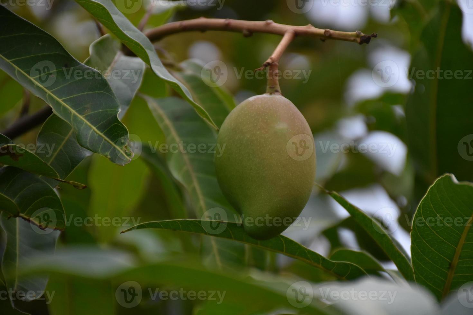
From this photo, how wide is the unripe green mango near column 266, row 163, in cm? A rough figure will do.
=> 6 centimetres.
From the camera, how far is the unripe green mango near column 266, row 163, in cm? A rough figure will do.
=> 45 centimetres.
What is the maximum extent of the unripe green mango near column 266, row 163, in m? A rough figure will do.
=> 0.09 metres.
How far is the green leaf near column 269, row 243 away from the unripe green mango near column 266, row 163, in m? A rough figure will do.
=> 0.08 metres.
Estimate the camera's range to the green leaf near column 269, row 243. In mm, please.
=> 513 millimetres.
